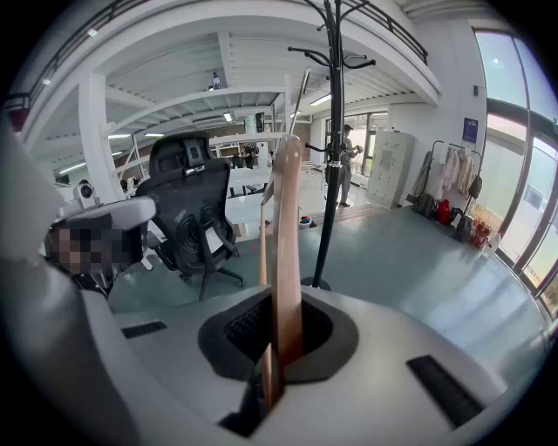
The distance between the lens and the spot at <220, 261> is 0.84 m.
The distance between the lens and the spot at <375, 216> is 2.05 m.
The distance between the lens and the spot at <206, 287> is 0.98 m.
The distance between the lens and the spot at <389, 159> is 2.45 m.
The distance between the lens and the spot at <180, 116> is 1.16 m.
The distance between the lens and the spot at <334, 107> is 0.38 m.
